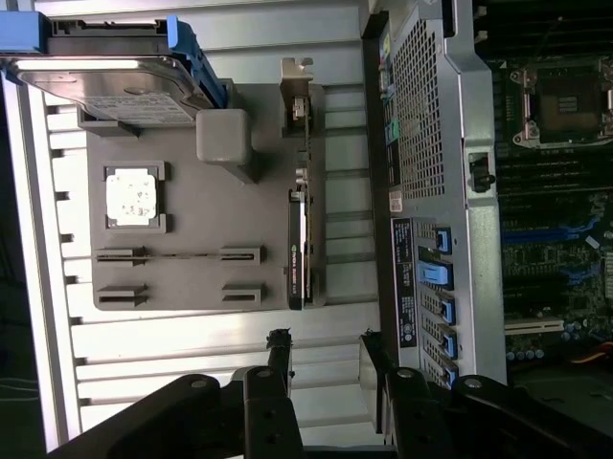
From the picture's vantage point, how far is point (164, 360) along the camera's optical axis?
14.31 inches

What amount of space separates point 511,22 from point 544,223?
181 millimetres

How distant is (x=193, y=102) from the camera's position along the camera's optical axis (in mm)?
265

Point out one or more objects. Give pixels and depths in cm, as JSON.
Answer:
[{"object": "tray", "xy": [192, 277], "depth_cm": 35.1}, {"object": "gpu", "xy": [299, 224], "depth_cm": 27.6}]

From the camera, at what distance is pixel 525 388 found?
30.9 centimetres

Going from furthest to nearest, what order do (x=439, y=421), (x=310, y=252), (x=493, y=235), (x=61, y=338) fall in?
(x=61, y=338) > (x=310, y=252) > (x=493, y=235) > (x=439, y=421)

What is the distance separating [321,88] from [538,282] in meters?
0.268

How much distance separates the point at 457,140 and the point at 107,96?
8.61 inches

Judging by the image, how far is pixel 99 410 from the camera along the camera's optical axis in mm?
366

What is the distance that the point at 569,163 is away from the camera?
0.336m

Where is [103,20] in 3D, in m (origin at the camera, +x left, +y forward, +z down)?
(0.187, 0.345, -0.198)

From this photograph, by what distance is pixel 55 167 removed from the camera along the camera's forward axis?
351 millimetres

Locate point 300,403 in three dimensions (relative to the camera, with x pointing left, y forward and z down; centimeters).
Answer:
(0.5, 36.6, 16.5)

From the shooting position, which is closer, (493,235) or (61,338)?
(493,235)

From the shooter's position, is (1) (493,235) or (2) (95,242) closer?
(1) (493,235)

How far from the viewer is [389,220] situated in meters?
0.341

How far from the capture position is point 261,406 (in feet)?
0.283

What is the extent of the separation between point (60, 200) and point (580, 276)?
491 mm
